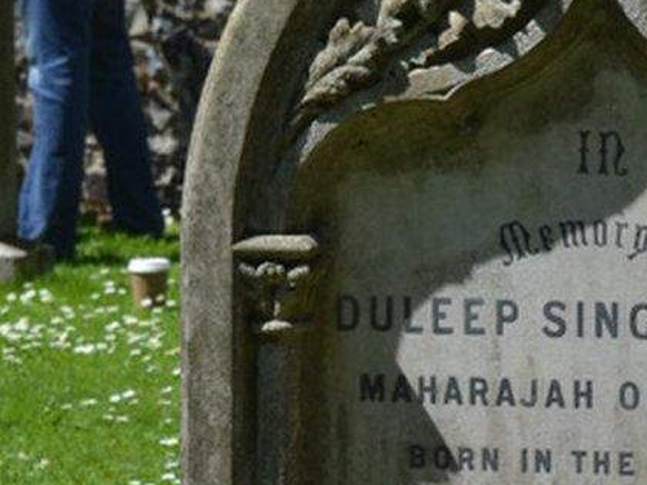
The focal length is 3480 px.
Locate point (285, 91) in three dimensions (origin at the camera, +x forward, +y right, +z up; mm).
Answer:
(5270, -57, 229)

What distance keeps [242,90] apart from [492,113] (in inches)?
15.1

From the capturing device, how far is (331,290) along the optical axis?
17.6 feet

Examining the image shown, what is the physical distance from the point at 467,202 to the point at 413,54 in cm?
25

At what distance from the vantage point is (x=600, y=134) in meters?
5.26

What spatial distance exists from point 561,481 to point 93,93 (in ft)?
26.8

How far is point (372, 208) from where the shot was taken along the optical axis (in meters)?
5.34

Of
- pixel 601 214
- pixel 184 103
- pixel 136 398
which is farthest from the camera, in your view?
pixel 184 103

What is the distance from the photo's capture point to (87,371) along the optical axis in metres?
10.4

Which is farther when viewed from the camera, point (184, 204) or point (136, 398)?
point (136, 398)

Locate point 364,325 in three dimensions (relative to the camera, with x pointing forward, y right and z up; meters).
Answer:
(5.37, 0.06, -0.13)

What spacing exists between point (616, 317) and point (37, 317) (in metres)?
6.24

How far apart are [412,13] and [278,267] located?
0.44 metres

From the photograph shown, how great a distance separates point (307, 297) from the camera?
5.32 metres

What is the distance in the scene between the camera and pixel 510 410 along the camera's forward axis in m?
5.34

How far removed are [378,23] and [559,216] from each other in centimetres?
41

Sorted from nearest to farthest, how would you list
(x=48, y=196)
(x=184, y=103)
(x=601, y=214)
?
(x=601, y=214) < (x=48, y=196) < (x=184, y=103)

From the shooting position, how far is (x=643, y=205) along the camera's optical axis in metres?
5.24

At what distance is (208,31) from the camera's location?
15524mm

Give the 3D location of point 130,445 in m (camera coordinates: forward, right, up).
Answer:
(9.39, -0.52, -0.55)

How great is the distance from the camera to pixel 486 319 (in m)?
5.33

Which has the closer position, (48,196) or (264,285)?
(264,285)
